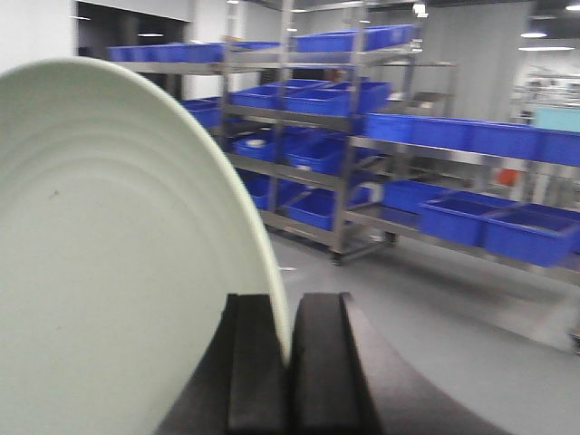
Compared with point (178, 171), point (57, 275) is farther from the lens by 3 cm.
Point (272, 420) and point (198, 295) differ in depth, and the closer of them is point (272, 420).
In the depth comparison of point (274, 392) and point (88, 184), the closer one is point (274, 392).
The 3D distance between point (272, 420) and the green plate seen at (110, 273) comes to 13 cm.
The camera sees the green plate seen at (110, 273) at a depth of 18 cm.
Point (57, 275) lies at a distance from point (178, 171) of about 8 cm.
